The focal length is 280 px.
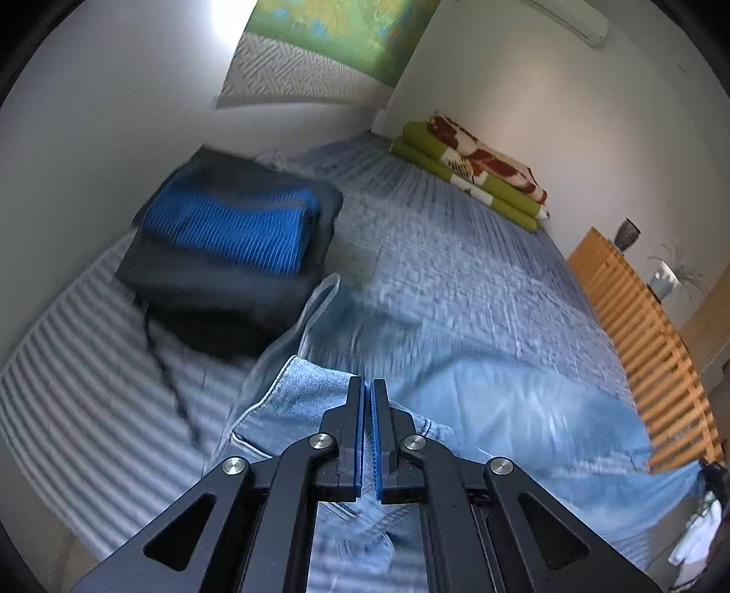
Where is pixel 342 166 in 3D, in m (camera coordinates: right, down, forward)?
(-0.072, -0.481, 0.847)

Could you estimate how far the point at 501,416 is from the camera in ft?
1.12

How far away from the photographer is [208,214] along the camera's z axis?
0.28 m

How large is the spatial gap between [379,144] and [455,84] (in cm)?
69.0

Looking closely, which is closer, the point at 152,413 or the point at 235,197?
the point at 152,413

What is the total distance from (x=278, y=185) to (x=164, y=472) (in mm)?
377

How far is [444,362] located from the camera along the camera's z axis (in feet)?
1.27

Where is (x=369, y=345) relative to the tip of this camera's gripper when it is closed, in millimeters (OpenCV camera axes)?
(6, 9, 218)

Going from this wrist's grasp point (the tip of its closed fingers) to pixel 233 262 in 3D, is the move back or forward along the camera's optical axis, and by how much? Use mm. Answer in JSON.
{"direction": "forward", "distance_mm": 133}

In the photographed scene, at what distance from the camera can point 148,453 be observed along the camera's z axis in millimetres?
184

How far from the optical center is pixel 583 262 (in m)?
1.19

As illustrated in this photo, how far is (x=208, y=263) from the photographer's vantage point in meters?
0.26

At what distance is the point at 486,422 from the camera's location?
332 mm

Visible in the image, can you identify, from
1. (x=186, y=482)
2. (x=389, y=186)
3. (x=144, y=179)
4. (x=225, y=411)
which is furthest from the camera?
(x=389, y=186)

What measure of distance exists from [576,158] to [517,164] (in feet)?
1.69

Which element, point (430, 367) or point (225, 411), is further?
point (430, 367)

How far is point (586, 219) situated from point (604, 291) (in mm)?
817

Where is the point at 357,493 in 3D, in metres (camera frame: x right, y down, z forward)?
(-0.002, 0.048, 0.063)

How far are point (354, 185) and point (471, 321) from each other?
512 millimetres

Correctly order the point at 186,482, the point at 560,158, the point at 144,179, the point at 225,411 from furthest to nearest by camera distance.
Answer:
1. the point at 560,158
2. the point at 144,179
3. the point at 225,411
4. the point at 186,482

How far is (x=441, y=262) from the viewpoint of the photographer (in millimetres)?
604

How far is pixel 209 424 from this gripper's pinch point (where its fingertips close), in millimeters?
202

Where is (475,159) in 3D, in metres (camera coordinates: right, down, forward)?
(0.554, -0.752, 1.173)

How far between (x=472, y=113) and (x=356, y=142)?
826mm

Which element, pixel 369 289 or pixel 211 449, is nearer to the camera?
pixel 211 449

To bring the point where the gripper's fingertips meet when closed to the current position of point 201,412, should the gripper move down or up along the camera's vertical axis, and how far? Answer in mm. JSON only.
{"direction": "down", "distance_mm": 69}

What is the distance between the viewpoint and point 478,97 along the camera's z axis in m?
1.25
